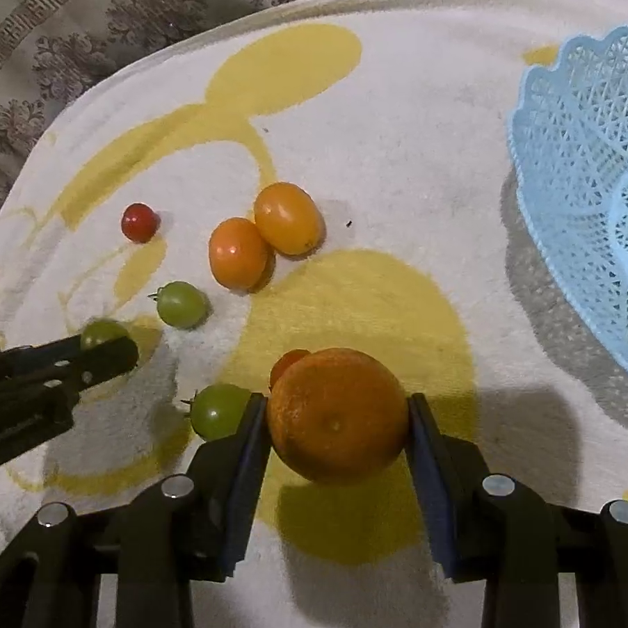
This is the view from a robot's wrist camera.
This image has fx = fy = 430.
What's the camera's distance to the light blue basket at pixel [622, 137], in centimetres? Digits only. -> 18.5
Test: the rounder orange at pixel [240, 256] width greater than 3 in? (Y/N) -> N.
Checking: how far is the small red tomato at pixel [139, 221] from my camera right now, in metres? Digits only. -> 0.287
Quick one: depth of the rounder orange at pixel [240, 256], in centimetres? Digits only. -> 22.7
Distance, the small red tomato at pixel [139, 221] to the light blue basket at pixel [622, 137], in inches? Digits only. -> 12.6
